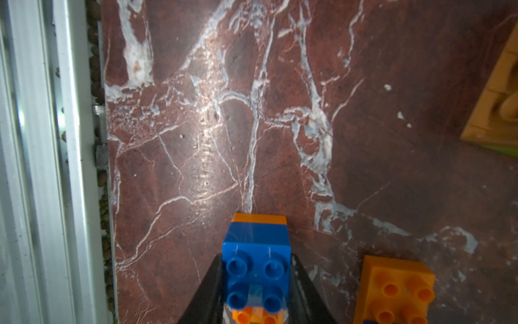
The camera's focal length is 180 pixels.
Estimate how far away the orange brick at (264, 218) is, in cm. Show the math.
True size ≈ 3.1 cm
Edge pixels: (233, 217), (286, 220)
Apparent size = √((286 - 233)² + (220 - 217)²) = 53 px
Depth = focal length × true size / apparent size = 180 × 3.1 / 53 = 10.5 cm
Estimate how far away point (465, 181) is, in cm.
9.5
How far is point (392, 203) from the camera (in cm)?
10.2
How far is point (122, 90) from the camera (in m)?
0.111
